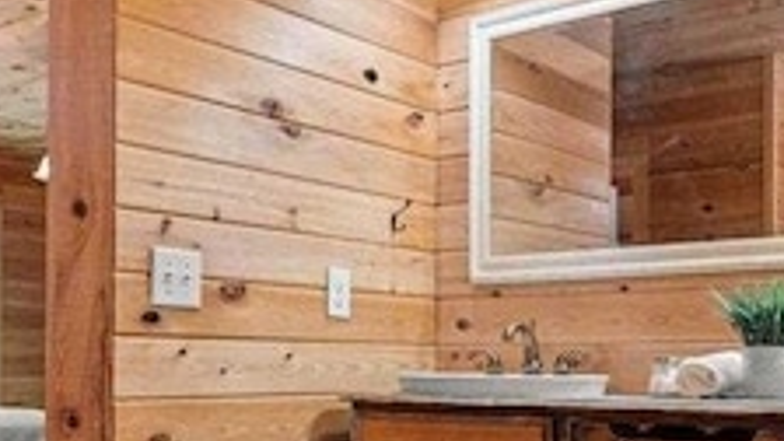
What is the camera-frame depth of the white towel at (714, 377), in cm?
212.9
